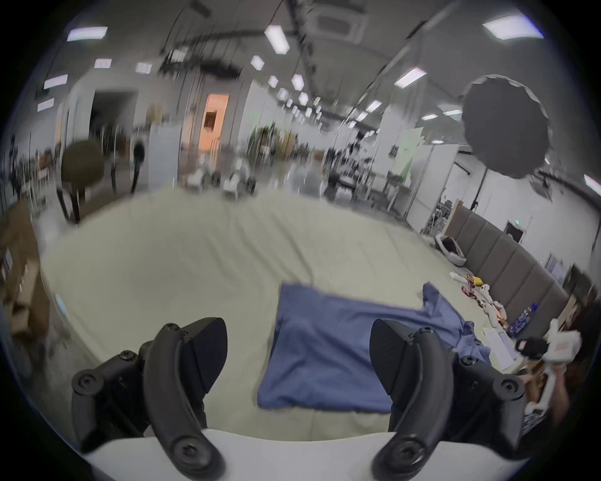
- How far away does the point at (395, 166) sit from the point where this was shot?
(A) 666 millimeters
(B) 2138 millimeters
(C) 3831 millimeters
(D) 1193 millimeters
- C
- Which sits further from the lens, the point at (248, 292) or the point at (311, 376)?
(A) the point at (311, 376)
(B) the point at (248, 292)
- B
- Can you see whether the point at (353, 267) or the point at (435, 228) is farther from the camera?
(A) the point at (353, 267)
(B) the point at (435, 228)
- B
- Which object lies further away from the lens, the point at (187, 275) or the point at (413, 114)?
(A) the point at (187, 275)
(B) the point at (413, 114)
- B
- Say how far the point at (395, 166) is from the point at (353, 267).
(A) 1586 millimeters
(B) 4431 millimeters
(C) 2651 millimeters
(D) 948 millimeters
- B
